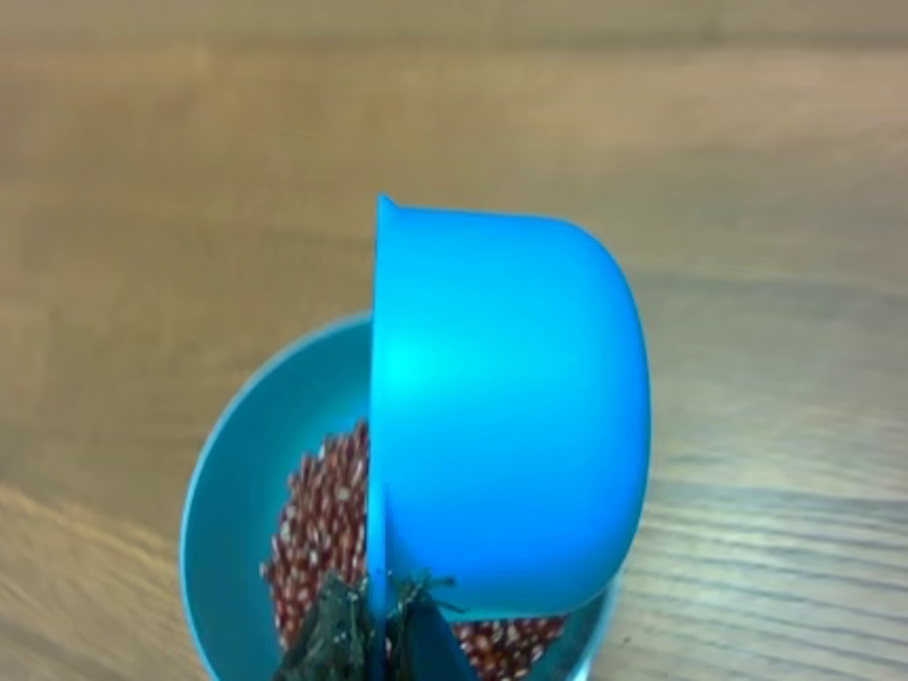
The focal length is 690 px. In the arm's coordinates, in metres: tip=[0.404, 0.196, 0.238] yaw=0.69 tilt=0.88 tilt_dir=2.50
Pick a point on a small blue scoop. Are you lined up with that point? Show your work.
Small blue scoop: at (508, 355)
Going straight down, the gripper lands at: (532, 652)
Gap right in the image ≈ 0.018 m, ignoring height (the point only appears left of the landing spot because of the viewpoint)
Gap up in the image ≈ 0.039 m
Image right, in the arm's axes = (cos(yaw), sin(yaw)) = (cos(0.69), sin(0.69)) = (0.771, 0.637)
Image up, in the arm's axes = (-sin(yaw), cos(yaw)) = (-0.637, 0.771)
Move = gap right × image right + gap up × image up = 0.018 × (0.771, 0.637) + 0.039 × (-0.637, 0.771) = (-0.011, 0.042) m
New position = tip + move = (0.404, 0.196) + (-0.011, 0.042) = (0.393, 0.238) m
Length of the move = √((-0.011)² + 0.042²) = 0.043 m
Lined up (within 0.02 m)? 0.043 ≥ 0.02, so no
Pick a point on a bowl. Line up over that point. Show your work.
Bowl: at (302, 401)
Going straight down, the gripper lands at: (532, 652)
Gap right in the image ≈ -0.091 m
Gap up in the image ≈ 0.104 m
Image right, in the arm's axes = (cos(yaw), sin(yaw)) = (cos(0.69), sin(0.69)) = (0.771, 0.637)
Image up, in the arm's axes = (-sin(yaw), cos(yaw)) = (-0.637, 0.771)
Move = gap right × image right + gap up × image up = -0.091 × (0.771, 0.637) + 0.104 × (-0.637, 0.771) = (-0.136, 0.022) m
New position = tip + move = (0.404, 0.196) + (-0.136, 0.022) = (0.268, 0.218) m
Length of the move = √((-0.136)² + 0.022²) = 0.138 m
Lined up before moving (within 0.02 m)? 0.138 ≥ 0.02, so no
